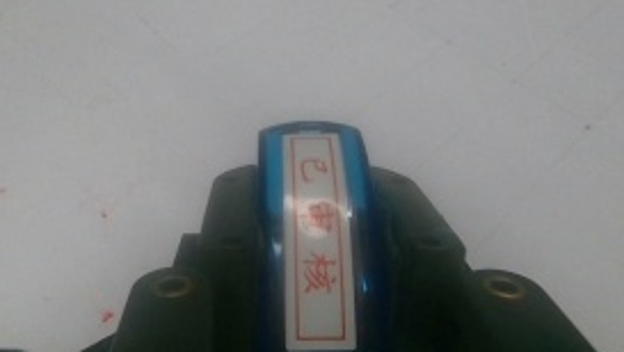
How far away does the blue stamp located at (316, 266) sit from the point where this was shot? Looks like 3.4 inches.
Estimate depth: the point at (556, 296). Looks like 5.7 inches.
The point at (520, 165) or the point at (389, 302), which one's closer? The nearer one is the point at (389, 302).
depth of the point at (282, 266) About 3.4 inches.
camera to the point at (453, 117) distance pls 7.2 inches.
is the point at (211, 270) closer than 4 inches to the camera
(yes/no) yes
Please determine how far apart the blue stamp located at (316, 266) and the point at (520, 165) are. That's roughly 4.3 inches.
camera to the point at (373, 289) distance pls 3.4 inches or so.
